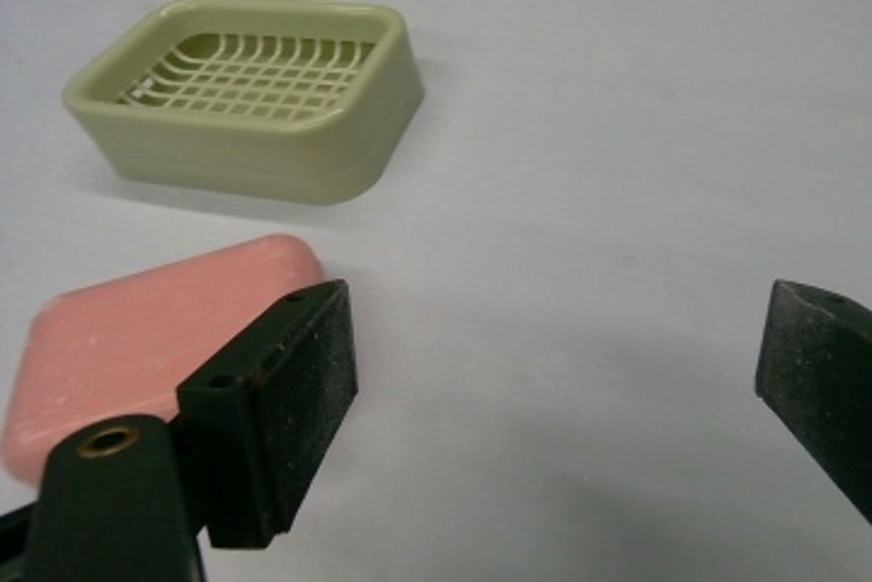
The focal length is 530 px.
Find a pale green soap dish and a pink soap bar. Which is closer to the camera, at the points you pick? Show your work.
Pale green soap dish: at (250, 98), depth ≈ 22.0 cm
Pink soap bar: at (122, 335), depth ≈ 13.6 cm
Compare the depths: 13.6 < 22.0
Closer: pink soap bar
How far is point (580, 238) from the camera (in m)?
0.180
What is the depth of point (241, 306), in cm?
13.8
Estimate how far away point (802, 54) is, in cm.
23.0
